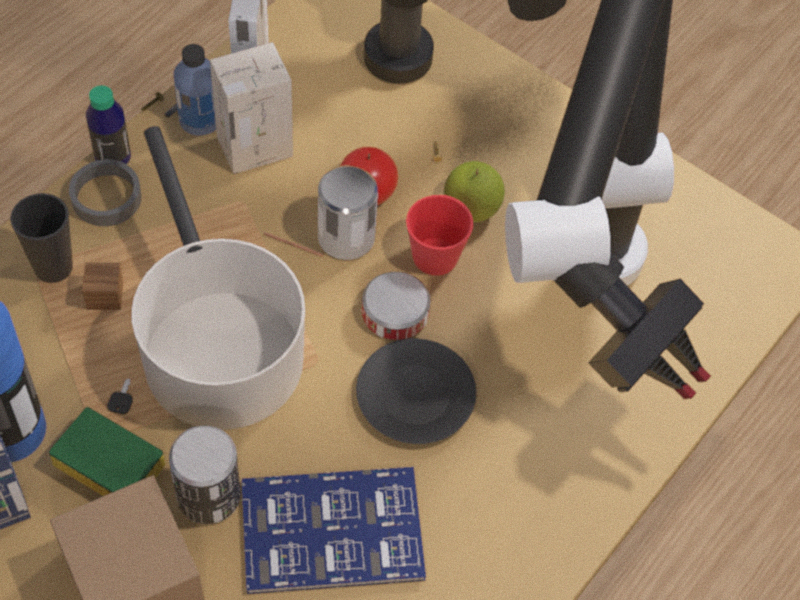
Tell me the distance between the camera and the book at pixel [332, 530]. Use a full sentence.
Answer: The book at pixel [332, 530] is at a depth of 1.65 m.
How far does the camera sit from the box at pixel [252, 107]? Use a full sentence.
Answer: The z-distance from the camera to the box at pixel [252, 107] is 1.83 m.
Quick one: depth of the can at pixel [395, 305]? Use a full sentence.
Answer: As far as I can tell, the can at pixel [395, 305] is 1.79 m from the camera.
